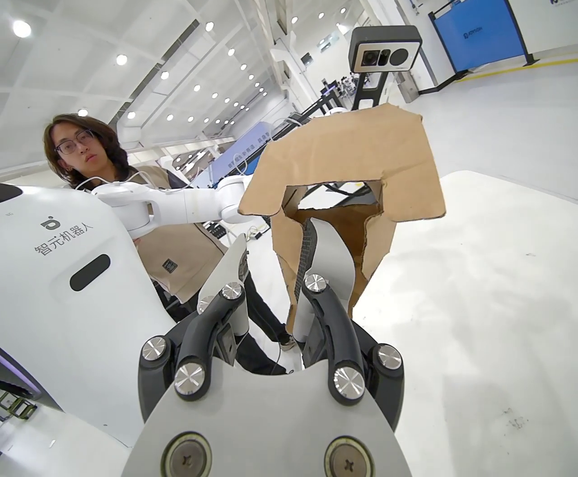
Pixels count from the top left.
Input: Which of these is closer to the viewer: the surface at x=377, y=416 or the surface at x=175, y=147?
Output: surface at x=377, y=416
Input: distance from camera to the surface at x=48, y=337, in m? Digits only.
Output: 0.24
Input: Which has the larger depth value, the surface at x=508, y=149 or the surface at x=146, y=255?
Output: surface at x=508, y=149
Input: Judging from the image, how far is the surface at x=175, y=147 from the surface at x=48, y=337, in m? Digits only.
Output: 5.78
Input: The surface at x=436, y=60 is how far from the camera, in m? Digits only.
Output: 2.64
